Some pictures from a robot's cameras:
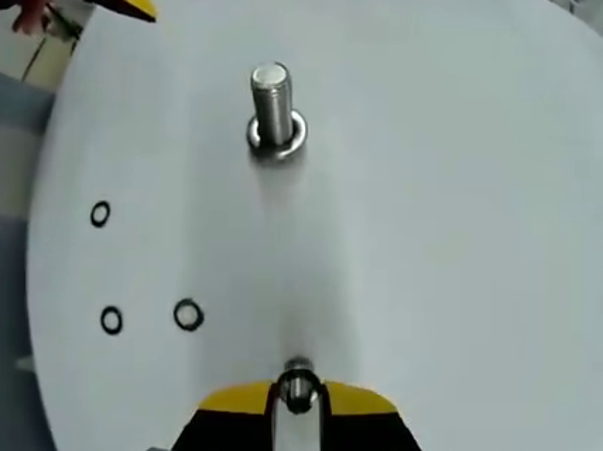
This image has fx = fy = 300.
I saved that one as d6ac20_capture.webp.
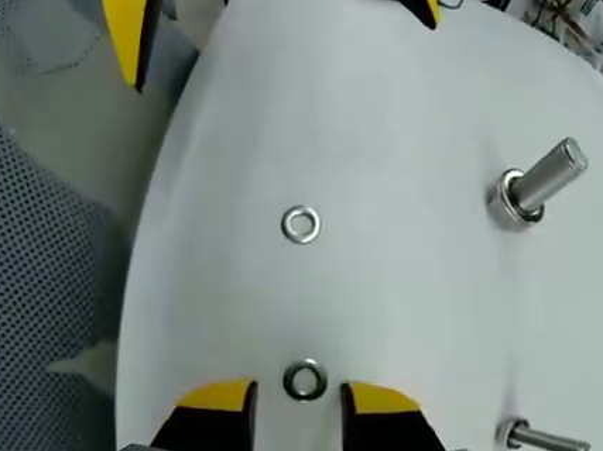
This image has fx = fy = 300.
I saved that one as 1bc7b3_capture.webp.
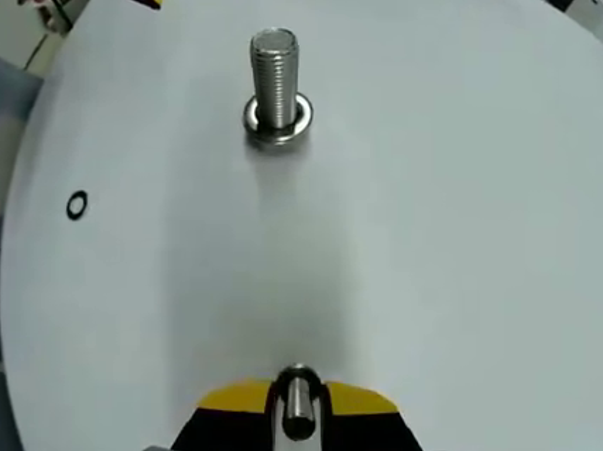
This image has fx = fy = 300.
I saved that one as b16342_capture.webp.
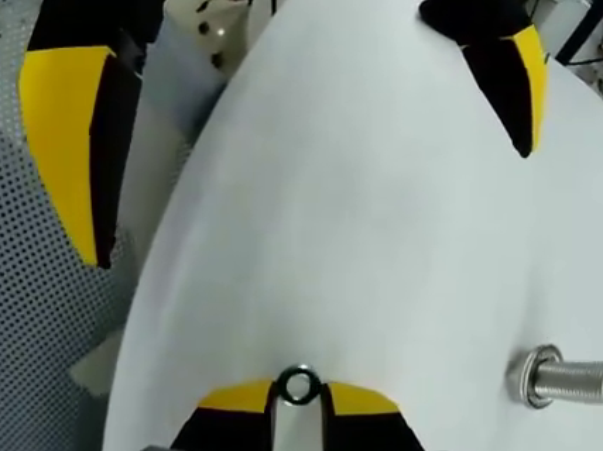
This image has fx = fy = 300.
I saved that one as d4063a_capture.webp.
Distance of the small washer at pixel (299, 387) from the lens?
118 millimetres
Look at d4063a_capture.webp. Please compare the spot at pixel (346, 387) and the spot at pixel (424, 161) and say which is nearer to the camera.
The spot at pixel (346, 387)
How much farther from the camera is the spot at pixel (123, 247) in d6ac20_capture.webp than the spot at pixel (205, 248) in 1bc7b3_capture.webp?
26 millimetres
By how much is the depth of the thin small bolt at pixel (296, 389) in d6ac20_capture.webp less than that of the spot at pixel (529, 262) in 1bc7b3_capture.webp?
28 millimetres
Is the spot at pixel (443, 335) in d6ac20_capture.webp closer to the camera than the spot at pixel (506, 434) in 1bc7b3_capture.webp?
No
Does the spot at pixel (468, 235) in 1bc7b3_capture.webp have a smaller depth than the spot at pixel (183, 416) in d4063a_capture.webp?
No
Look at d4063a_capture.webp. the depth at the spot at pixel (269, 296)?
132 millimetres
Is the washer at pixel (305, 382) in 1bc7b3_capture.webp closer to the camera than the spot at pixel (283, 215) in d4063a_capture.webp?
Yes
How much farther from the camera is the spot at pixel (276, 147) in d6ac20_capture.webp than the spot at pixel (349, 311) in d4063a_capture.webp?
39 millimetres
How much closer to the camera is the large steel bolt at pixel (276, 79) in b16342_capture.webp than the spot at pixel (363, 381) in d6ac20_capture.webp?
36 millimetres
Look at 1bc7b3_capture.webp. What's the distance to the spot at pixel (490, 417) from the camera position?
110 millimetres
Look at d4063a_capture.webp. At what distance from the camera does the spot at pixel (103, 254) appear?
58 millimetres
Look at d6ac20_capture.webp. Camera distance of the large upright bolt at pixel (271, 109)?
139 millimetres
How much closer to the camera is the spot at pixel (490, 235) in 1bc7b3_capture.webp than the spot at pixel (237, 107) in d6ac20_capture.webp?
47 millimetres
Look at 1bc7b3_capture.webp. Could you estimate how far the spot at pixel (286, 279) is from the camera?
138 millimetres
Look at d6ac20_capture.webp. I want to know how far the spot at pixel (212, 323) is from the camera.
158 millimetres
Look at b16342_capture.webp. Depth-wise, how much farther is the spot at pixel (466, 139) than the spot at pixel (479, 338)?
38 millimetres
